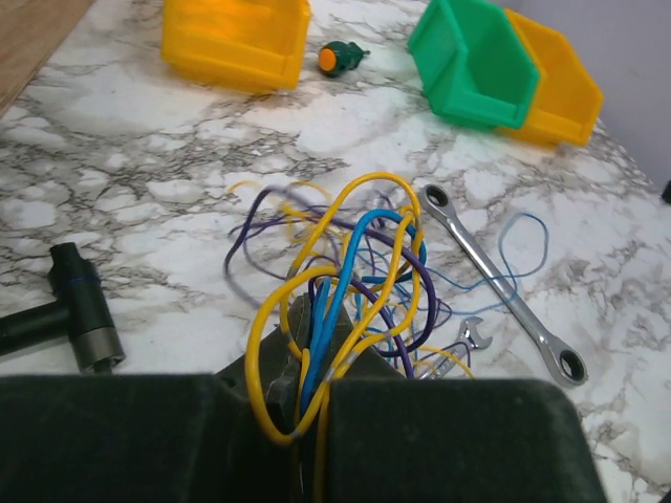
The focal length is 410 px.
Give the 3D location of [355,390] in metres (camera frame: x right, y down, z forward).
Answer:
(0.001, 0.011, 0.033)

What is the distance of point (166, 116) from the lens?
347mm

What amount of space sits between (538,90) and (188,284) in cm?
47.2

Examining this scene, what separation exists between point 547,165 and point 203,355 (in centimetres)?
50.7

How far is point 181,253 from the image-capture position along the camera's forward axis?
0.290 metres

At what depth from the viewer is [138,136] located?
1.068ft

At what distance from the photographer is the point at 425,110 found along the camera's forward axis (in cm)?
50.3

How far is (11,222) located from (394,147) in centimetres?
34.1

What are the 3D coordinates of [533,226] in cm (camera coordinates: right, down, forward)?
(22.4, -3.4, 46.9)

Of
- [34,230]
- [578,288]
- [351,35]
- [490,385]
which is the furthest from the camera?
[351,35]

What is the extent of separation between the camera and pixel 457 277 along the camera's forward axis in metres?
0.383

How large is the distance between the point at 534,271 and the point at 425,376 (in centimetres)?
18.8

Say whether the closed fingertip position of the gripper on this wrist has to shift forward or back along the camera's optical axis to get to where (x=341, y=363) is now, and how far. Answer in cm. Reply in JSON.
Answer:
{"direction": "back", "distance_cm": 6.4}

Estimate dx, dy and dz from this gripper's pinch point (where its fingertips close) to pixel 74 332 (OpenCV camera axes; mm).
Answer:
(-138, 23, 74)

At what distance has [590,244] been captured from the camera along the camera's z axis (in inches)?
19.54

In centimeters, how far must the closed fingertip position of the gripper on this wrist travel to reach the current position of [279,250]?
17.9

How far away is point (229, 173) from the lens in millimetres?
342

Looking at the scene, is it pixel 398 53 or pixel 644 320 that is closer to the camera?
pixel 644 320

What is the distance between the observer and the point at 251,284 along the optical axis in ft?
0.981

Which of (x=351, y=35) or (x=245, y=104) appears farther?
(x=351, y=35)

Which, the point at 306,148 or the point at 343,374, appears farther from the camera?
the point at 306,148

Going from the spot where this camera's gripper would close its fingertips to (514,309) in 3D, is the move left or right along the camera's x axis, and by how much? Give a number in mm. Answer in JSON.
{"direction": "right", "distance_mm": 172}

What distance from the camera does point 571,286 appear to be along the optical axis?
442 millimetres

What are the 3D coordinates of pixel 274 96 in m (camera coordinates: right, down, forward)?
(-0.064, -0.160, 0.411)

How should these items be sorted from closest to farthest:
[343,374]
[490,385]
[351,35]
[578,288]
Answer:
[490,385] < [343,374] < [578,288] < [351,35]

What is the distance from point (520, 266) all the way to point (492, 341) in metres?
0.107

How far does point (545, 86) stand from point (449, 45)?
0.236 meters
